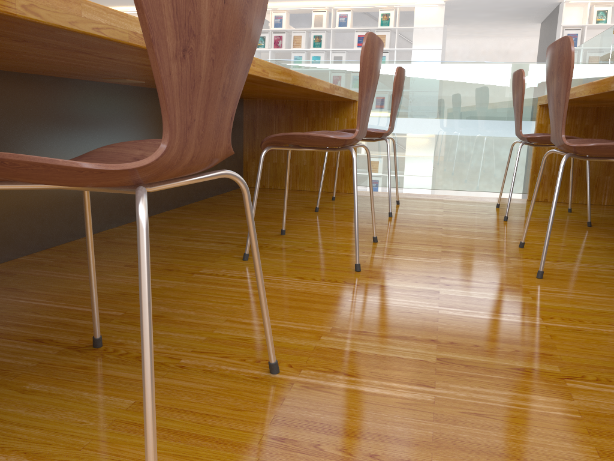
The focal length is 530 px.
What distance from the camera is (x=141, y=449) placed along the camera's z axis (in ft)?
2.37

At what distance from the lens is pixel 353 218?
247 centimetres

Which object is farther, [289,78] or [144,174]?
[289,78]

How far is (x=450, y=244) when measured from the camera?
1.98m

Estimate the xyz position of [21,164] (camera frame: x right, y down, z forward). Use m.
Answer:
(-0.29, -0.07, 0.53)

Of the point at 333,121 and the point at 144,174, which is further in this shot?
the point at 333,121

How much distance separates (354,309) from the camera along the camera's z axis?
1.28 meters

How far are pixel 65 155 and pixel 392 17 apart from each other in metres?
7.89

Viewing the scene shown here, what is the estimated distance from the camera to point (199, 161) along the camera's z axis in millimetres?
688

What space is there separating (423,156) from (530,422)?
2618 millimetres

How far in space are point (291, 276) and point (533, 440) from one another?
866 millimetres

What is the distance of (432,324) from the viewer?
120 centimetres

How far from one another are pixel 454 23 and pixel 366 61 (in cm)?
984

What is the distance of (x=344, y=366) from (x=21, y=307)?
30.6 inches

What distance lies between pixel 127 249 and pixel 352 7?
7992 mm

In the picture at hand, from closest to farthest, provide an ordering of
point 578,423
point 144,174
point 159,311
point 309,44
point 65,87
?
point 144,174, point 578,423, point 159,311, point 65,87, point 309,44

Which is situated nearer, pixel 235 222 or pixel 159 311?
pixel 159 311

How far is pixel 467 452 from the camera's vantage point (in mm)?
734

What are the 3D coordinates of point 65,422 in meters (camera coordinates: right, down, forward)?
(-0.35, 0.28, 0.78)

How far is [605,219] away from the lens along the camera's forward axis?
260 centimetres

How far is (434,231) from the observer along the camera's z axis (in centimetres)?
222

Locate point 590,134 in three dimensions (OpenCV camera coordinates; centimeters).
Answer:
(162, -55, 303)

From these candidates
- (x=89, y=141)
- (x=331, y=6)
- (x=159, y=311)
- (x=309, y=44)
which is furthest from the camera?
(x=309, y=44)
